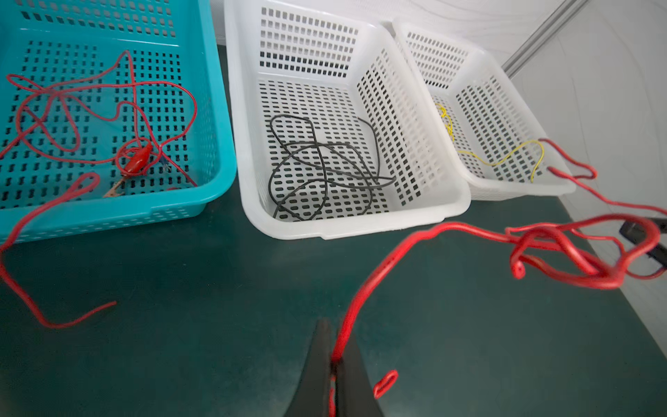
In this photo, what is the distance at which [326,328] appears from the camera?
0.283 ft

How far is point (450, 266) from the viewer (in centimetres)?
35.6

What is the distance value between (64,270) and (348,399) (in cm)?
29.7

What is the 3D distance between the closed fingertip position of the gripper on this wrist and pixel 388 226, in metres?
0.14

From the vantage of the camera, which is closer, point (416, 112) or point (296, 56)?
point (416, 112)

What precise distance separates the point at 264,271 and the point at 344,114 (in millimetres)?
289

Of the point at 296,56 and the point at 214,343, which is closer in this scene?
the point at 214,343

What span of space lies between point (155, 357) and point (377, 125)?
0.40 metres

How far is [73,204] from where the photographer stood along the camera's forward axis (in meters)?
0.15

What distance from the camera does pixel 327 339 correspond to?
8.0 cm

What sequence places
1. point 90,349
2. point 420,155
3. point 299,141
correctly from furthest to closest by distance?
point 299,141 > point 420,155 > point 90,349

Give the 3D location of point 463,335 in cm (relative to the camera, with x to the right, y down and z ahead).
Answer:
(17.9, 16.9, 31.2)

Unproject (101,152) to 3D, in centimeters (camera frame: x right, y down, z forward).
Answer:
(-26.4, -5.2, 26.9)

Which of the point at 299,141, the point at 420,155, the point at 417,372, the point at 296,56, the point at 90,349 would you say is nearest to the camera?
the point at 90,349

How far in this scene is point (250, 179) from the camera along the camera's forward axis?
0.651ft

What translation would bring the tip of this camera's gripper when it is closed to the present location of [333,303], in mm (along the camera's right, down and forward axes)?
(6, 64, 184)

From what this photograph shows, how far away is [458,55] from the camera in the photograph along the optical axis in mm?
508

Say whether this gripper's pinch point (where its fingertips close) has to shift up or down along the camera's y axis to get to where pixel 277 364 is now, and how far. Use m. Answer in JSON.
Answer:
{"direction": "down", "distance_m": 0.103}

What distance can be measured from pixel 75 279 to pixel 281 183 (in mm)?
220

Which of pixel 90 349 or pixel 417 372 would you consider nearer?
pixel 90 349

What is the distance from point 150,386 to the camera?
0.20 metres

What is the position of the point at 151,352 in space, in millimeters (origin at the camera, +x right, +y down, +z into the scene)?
(-160, 128, 210)

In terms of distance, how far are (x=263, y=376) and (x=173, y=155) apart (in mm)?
259

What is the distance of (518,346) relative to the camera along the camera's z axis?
33.0cm

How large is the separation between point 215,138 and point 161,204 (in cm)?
7.0

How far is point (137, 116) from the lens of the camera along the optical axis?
11.62 inches

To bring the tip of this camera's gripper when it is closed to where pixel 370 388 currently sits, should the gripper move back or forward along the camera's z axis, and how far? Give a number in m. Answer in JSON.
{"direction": "back", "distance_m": 0.032}
